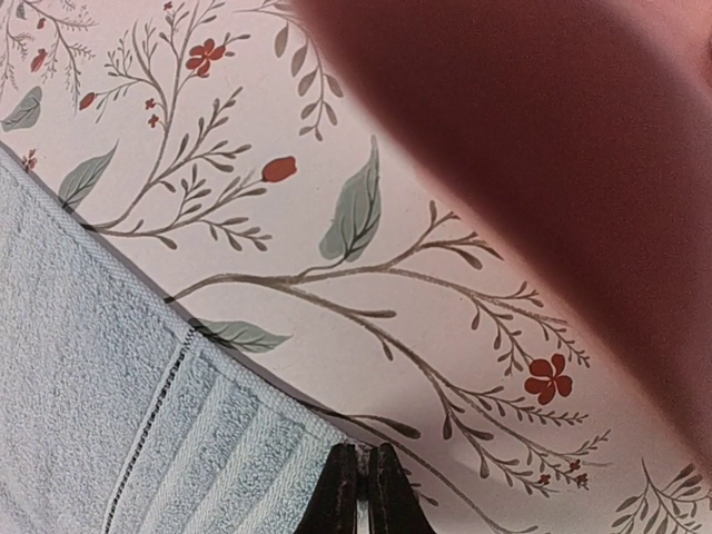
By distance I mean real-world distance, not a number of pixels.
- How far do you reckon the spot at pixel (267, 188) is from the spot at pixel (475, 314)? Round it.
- roughly 0.06 m
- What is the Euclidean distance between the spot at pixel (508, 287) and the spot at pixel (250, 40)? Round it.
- roughly 0.10 m
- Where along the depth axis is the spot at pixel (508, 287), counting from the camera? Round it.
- roughly 0.09 m
